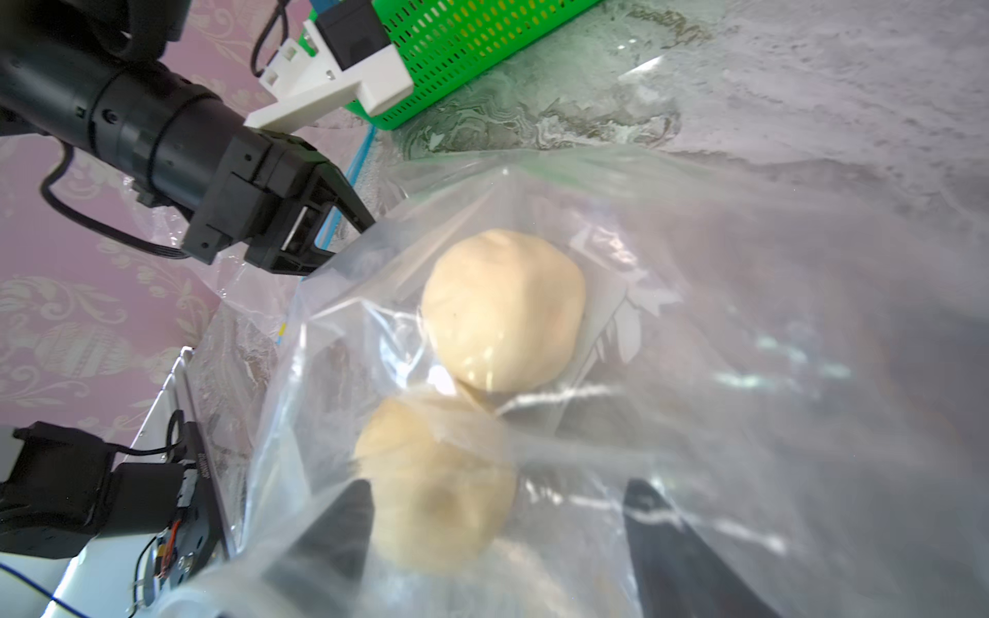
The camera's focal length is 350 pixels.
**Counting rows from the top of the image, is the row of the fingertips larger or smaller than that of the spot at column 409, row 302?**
The row number is larger for the fingertips.

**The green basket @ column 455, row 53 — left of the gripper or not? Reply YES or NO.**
YES

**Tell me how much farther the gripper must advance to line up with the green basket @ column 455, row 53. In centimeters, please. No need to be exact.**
I'd say 29 cm.

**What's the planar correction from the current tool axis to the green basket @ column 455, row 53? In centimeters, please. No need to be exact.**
Go 4 cm to the left and 13 cm up.

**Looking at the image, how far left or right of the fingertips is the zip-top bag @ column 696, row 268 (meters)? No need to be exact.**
0.09 m to the right, approximately.

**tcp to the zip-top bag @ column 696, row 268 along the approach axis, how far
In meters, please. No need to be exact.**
The zip-top bag @ column 696, row 268: 0.09 m.

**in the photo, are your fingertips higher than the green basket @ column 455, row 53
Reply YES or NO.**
NO.

